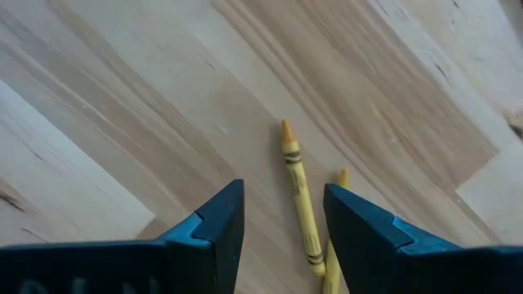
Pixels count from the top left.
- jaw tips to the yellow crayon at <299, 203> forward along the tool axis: 0.031m
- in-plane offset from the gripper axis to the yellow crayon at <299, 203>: 0.007m to the right and 0.025m down
